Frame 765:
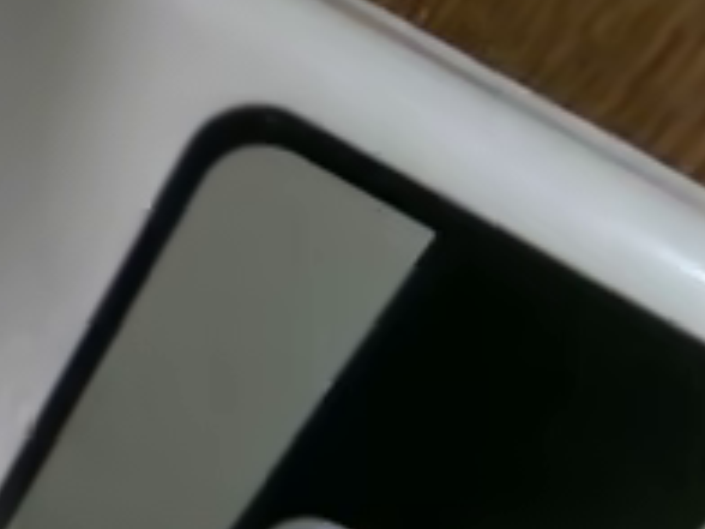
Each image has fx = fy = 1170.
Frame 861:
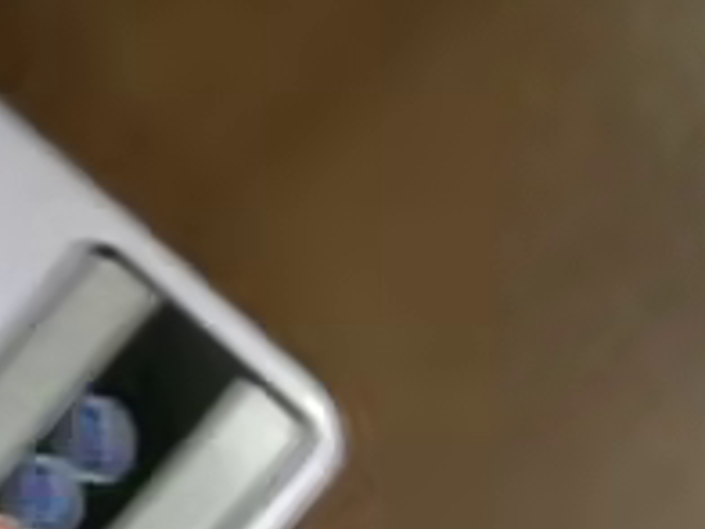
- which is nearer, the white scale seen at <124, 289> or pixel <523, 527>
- the white scale seen at <124, 289>
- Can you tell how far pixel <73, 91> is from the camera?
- 234 mm
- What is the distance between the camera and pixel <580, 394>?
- 253 mm
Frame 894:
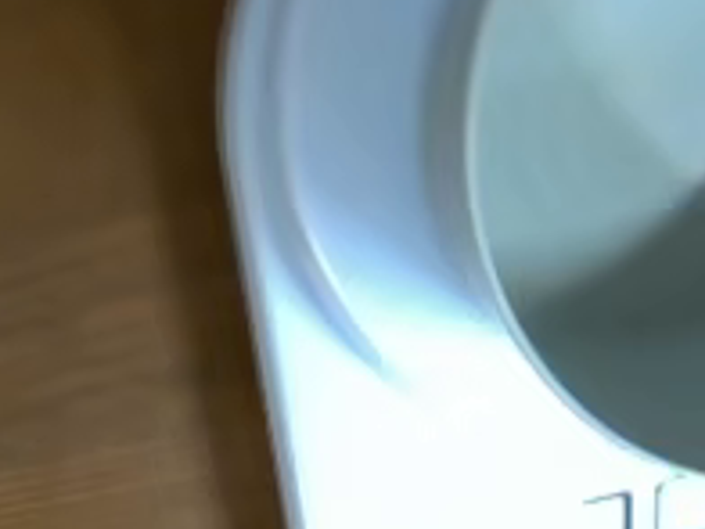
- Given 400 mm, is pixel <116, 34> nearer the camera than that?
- yes
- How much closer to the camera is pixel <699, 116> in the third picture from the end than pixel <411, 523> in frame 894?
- 171 mm
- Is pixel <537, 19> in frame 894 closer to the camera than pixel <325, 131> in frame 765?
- no
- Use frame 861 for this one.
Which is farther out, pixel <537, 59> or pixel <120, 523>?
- pixel <537, 59>
